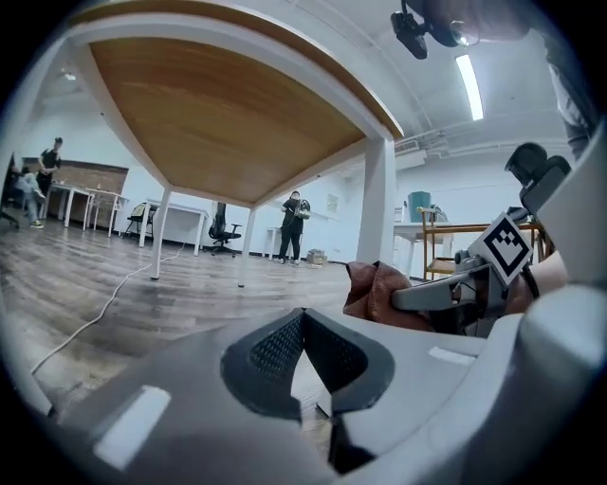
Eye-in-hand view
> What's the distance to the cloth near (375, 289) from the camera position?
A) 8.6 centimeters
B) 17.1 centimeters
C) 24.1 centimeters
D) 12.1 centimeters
B) 17.1 centimeters
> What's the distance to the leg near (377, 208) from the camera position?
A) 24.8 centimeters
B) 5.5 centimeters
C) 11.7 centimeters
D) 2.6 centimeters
A) 24.8 centimeters
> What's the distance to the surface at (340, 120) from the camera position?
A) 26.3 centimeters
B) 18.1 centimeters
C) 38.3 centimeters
A) 26.3 centimeters
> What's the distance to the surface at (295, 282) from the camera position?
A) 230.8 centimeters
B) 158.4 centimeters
B) 158.4 centimeters
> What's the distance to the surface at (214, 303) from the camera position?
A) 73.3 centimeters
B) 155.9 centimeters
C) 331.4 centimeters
A) 73.3 centimeters
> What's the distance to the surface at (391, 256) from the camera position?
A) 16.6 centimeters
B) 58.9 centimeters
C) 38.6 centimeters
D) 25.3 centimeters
D) 25.3 centimeters
